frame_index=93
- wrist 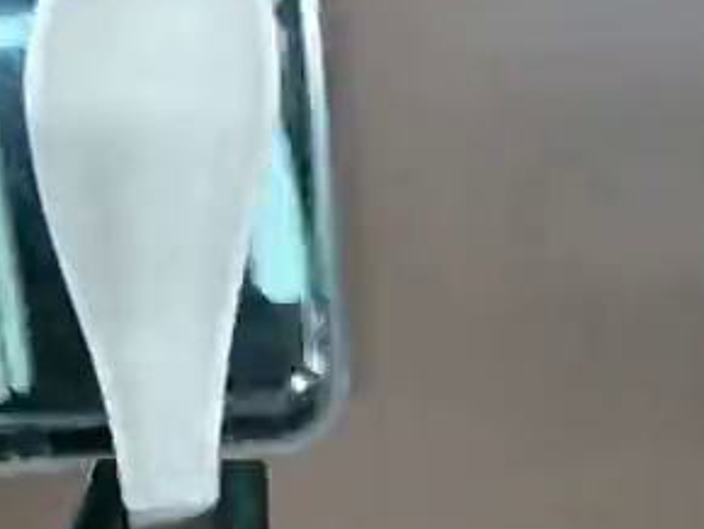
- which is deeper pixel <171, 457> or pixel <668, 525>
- pixel <668, 525>
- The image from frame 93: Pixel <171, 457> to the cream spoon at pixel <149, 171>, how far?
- 4.3 cm
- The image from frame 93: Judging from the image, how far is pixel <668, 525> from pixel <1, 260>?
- 28.2 cm
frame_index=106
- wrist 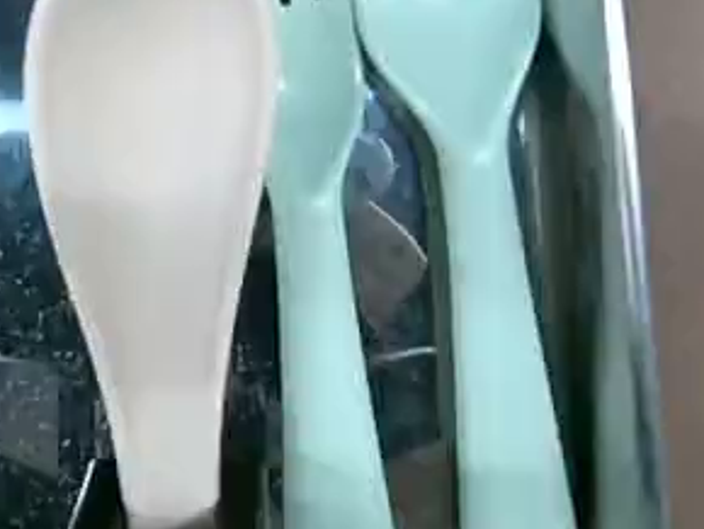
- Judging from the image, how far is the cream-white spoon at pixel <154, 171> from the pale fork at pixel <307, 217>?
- 4.0 cm
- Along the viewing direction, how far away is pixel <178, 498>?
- 14.2 cm
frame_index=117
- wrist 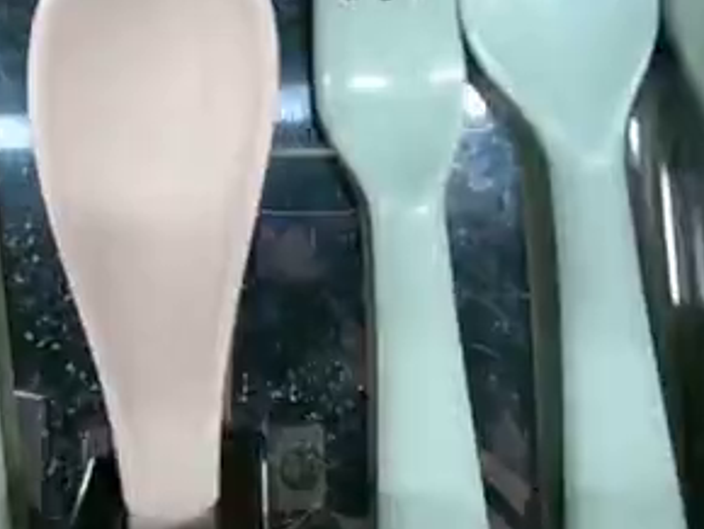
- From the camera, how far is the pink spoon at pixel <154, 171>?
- 13.9 cm
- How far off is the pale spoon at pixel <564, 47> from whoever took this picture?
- 15.8 cm
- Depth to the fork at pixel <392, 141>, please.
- 16.0 cm
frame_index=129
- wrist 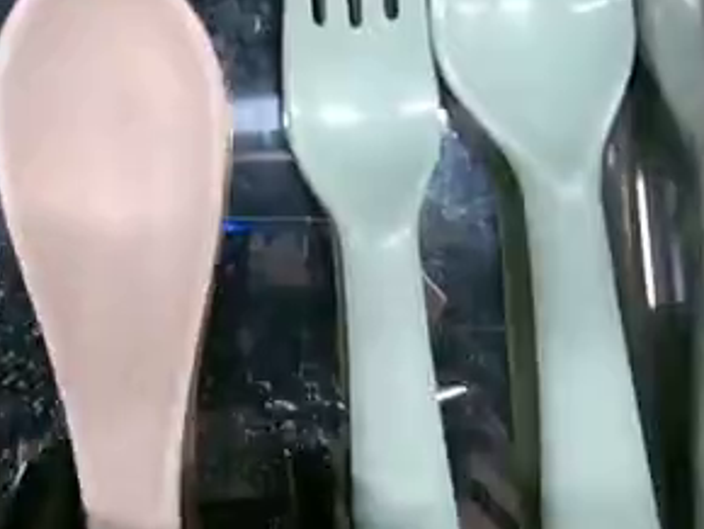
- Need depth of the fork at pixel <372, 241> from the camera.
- 15.8 cm
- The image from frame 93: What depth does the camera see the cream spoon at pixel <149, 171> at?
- 13.4 cm
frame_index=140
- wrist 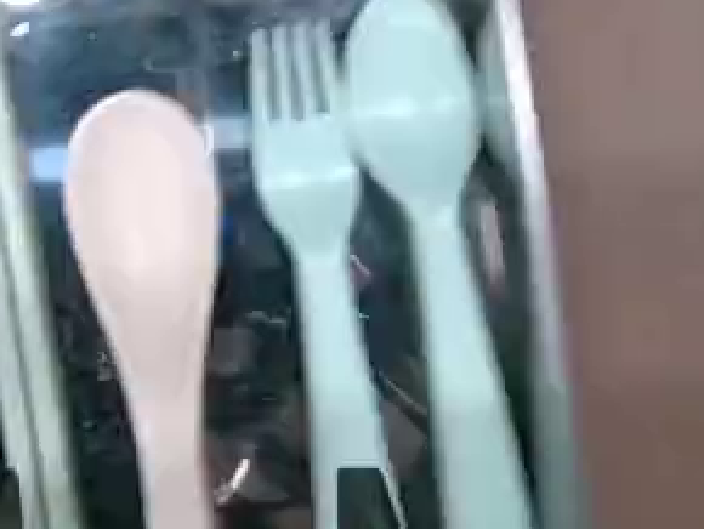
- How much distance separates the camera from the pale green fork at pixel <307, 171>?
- 24.1 cm
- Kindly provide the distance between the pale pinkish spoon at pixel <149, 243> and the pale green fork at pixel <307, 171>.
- 4.4 cm
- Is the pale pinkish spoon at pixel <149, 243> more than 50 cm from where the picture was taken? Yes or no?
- no
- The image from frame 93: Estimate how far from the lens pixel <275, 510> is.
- 38.4 cm
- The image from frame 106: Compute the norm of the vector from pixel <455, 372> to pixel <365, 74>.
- 5.6 cm
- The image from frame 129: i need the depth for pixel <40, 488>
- 13.6 cm
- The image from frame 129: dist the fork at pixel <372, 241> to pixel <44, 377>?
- 6.1 cm
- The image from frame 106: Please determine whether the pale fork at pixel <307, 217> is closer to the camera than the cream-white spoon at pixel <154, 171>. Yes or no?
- no
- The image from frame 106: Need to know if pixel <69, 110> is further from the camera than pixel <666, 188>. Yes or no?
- no
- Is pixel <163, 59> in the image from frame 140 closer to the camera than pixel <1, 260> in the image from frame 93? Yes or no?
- yes
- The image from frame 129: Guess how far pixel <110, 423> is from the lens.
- 14.2 cm
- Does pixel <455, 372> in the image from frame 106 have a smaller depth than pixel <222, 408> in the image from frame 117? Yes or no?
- no
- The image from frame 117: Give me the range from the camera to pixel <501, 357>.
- 17.0 cm
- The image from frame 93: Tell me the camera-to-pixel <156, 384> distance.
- 13.9 cm
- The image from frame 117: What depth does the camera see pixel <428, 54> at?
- 15.9 cm
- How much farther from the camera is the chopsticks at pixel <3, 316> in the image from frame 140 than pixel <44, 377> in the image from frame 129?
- 7.9 cm
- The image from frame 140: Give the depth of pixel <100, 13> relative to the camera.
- 24.0 cm
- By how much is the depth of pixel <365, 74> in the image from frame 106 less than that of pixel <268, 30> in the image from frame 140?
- 7.2 cm
